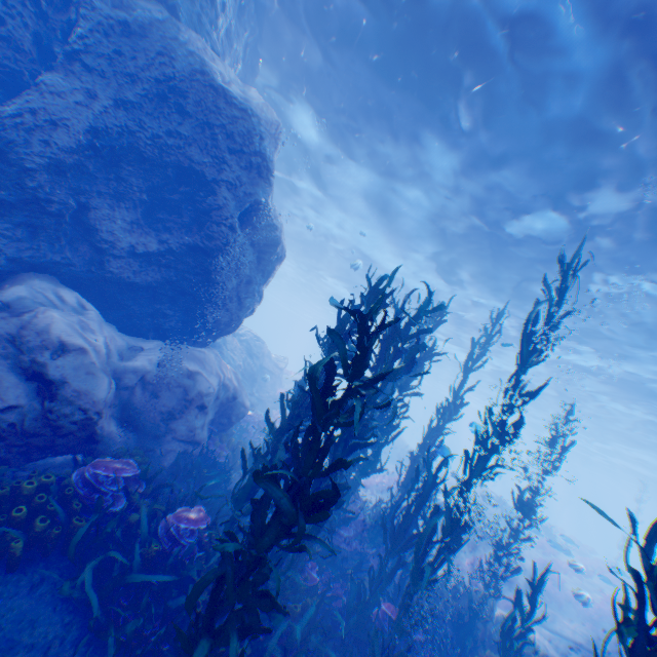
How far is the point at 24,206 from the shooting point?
6.57 metres

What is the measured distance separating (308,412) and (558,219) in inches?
422

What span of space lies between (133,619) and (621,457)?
48.2 m

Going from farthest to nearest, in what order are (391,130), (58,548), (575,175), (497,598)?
1. (497,598)
2. (391,130)
3. (575,175)
4. (58,548)

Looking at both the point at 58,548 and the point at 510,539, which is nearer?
the point at 58,548

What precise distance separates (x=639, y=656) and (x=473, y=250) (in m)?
14.5

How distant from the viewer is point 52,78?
653 centimetres

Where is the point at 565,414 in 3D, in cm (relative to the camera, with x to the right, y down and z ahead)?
(603, 218, 837)

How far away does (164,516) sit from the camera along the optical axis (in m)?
5.77

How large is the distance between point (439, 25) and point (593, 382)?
22.9m

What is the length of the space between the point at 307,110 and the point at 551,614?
75.1ft

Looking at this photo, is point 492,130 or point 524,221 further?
point 524,221

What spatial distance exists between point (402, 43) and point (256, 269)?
7070 mm

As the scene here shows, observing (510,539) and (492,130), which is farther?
(492,130)

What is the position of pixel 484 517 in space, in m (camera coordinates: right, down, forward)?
(9.72, 11.84, 20.53)

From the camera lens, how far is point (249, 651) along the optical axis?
483cm

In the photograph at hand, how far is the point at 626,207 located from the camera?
9195mm

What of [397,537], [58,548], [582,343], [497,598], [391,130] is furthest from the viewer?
[582,343]

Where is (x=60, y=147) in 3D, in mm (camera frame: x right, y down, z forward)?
(-5277, -3561, 6457)

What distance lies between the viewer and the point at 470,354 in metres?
9.78

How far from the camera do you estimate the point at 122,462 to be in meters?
5.82

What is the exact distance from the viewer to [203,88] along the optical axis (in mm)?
7594

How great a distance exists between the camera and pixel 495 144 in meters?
9.59
